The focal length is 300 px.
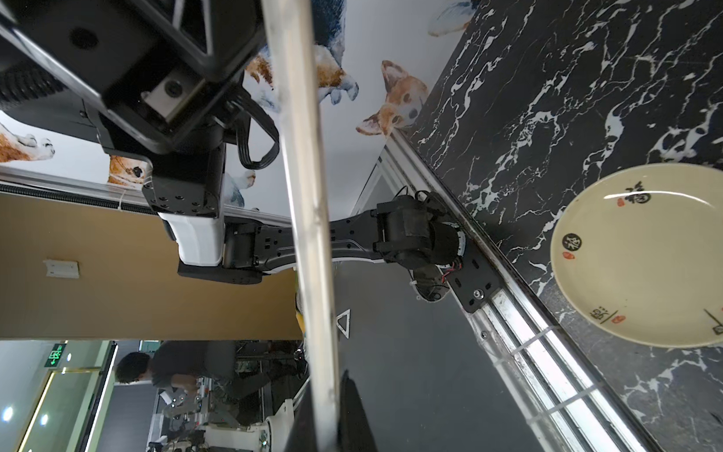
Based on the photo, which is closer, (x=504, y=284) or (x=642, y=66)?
(x=642, y=66)

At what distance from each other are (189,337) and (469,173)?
119.8 cm

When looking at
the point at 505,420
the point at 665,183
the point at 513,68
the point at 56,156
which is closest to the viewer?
the point at 665,183

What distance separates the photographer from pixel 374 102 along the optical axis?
2.073ft

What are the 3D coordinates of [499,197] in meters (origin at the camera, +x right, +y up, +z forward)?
(0.194, 0.038, 0.439)

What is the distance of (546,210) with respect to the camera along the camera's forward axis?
383mm

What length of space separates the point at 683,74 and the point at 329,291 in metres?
0.41

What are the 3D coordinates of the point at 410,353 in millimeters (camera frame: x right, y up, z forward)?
(86, -213, 541)

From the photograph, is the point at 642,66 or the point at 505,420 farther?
the point at 505,420

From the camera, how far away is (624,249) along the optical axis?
31.2cm

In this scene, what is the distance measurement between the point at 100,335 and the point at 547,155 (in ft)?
4.52

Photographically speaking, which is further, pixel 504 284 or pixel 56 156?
pixel 56 156

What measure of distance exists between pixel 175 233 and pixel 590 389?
1.405ft

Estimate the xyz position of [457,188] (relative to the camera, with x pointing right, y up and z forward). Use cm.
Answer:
(15.6, 5.9, 50.8)

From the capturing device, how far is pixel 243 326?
3.924ft

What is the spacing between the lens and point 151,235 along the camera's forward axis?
2.596 ft

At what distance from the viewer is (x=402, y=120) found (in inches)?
26.96

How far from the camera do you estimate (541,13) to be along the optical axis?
0.43 m

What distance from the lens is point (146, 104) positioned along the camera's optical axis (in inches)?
3.57

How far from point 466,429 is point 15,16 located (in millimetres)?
535

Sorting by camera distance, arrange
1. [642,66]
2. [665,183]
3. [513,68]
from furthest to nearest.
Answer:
[513,68]
[642,66]
[665,183]

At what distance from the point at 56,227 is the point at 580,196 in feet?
3.54

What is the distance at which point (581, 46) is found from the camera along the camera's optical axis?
0.38m
